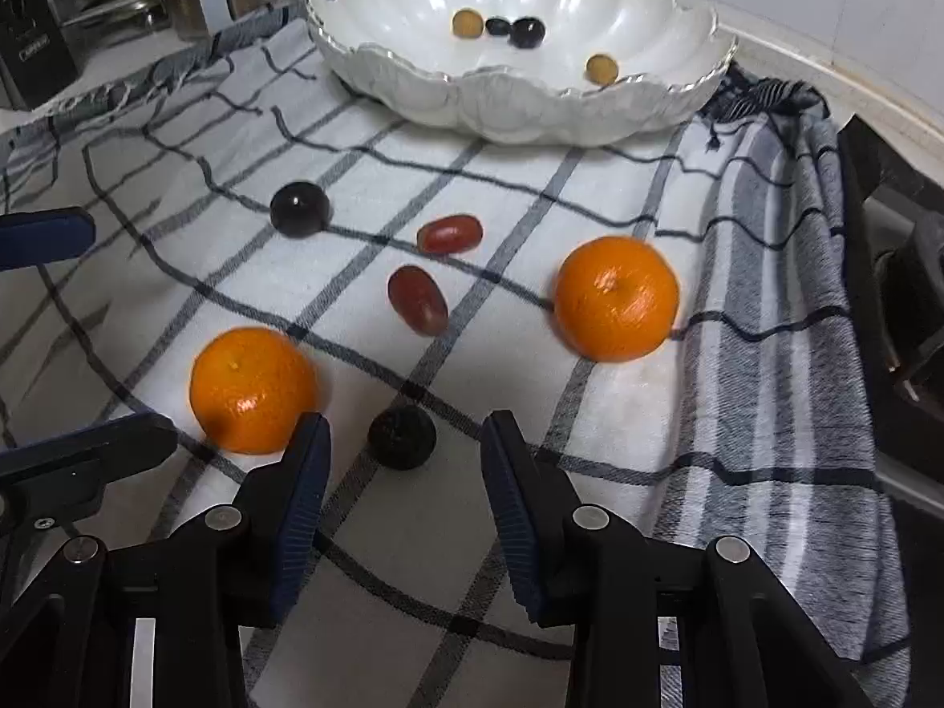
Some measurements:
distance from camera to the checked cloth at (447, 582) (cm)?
13.3
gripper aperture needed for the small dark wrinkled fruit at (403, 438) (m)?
0.024
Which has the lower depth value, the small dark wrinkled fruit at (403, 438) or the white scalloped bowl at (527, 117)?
small dark wrinkled fruit
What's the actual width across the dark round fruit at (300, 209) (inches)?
1.2
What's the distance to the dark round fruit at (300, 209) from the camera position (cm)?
22.4
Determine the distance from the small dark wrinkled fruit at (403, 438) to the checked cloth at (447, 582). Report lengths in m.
0.049
